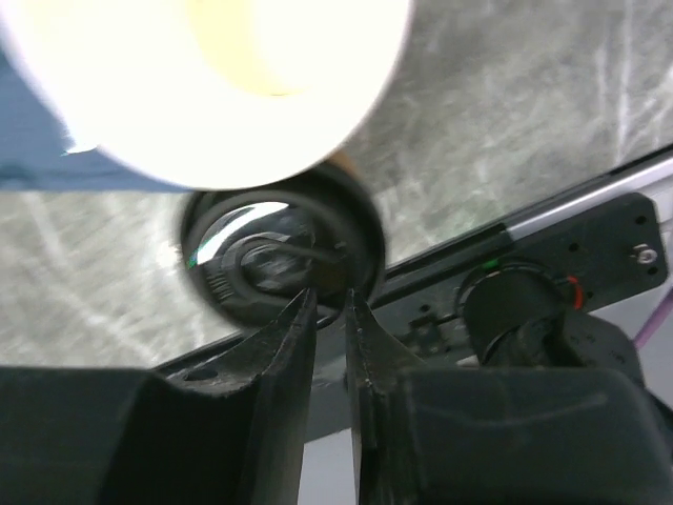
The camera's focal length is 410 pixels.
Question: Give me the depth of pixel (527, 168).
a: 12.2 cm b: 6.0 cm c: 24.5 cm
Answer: c: 24.5 cm

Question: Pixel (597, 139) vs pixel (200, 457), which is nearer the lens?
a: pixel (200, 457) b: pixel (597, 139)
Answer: a: pixel (200, 457)

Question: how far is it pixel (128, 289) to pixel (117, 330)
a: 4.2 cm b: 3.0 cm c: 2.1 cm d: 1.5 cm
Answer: a: 4.2 cm

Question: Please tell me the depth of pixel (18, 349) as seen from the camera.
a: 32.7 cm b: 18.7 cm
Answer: a: 32.7 cm

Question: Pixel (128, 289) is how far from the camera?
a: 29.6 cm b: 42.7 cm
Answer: a: 29.6 cm

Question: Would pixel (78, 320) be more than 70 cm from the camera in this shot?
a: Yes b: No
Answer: b: No

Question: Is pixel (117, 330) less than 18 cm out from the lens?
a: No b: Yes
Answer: a: No

